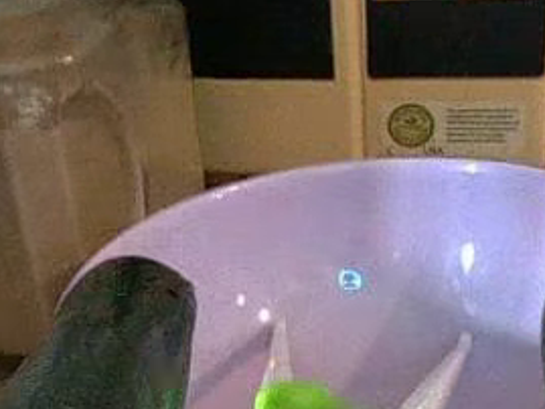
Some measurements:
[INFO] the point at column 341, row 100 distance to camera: 0.353 metres
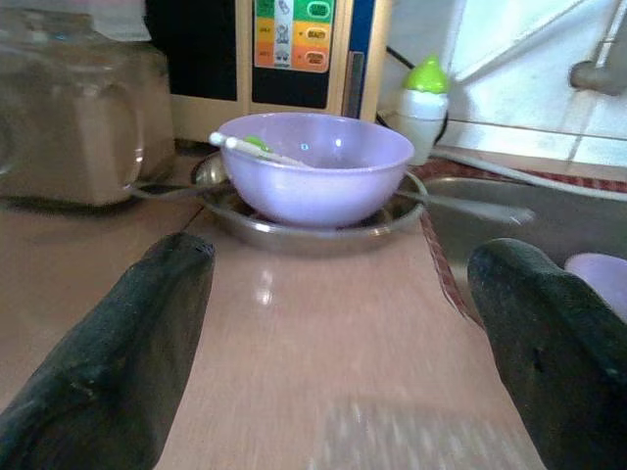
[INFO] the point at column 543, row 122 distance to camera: 0.533 metres
